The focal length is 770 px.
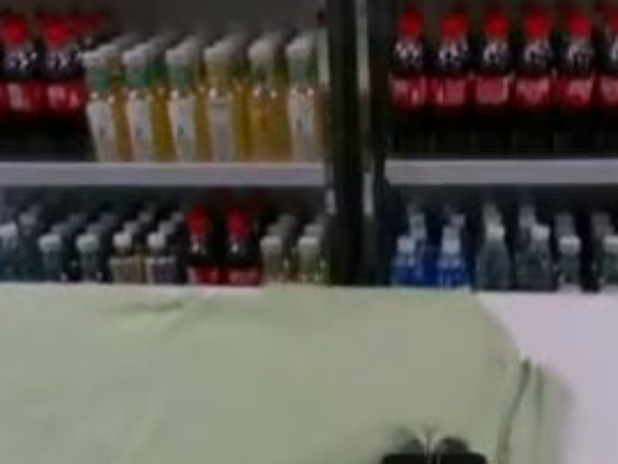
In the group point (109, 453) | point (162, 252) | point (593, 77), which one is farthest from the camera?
point (162, 252)

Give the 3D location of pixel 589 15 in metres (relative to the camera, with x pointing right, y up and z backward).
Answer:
(0.508, 0.393, -1.364)

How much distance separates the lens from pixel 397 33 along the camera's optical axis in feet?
4.334

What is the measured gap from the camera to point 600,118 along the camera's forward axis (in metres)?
1.285

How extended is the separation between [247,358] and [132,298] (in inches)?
6.15

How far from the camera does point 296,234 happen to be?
153.6 cm

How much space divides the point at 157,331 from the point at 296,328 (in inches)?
4.25

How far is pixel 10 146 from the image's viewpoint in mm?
1510

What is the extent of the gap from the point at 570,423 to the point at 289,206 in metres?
1.189

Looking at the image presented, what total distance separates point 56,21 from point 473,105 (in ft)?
2.650

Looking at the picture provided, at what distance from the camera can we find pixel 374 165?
4.294 ft

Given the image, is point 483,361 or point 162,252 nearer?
point 483,361

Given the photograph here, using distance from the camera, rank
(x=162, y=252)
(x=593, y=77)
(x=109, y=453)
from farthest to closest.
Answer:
(x=162, y=252) > (x=593, y=77) > (x=109, y=453)

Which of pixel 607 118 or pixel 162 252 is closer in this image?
pixel 607 118

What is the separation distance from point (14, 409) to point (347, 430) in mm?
223

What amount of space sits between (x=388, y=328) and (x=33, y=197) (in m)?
1.329

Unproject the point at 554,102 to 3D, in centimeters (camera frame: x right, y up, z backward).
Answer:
(42.1, 22.1, -128.7)

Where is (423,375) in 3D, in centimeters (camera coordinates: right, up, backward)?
(8.0, -9.9, -51.9)

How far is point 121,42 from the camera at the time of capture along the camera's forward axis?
59.00 inches

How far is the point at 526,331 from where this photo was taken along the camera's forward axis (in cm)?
56.6

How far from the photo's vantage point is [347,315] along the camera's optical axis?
61.2 cm

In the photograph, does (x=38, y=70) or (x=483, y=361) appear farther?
(x=38, y=70)

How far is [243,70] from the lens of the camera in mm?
1417
